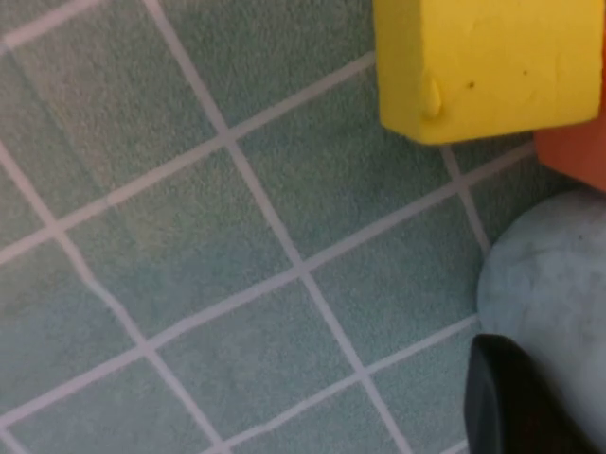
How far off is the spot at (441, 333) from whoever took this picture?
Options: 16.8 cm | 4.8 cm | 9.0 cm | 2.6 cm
16.8 cm
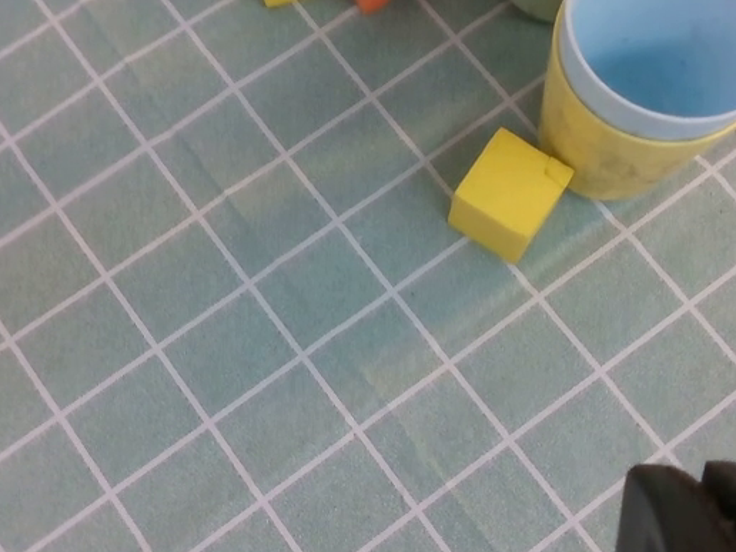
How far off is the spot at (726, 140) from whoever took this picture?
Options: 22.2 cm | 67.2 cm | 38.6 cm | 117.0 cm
38.6 cm
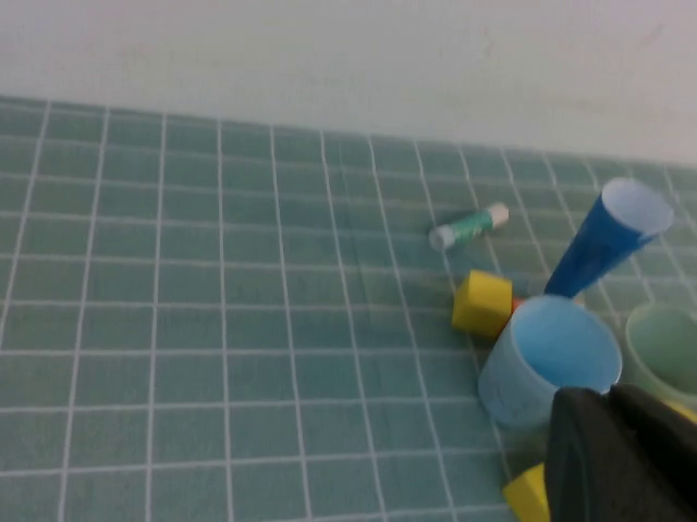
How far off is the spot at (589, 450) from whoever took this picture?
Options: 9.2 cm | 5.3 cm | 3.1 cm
9.2 cm
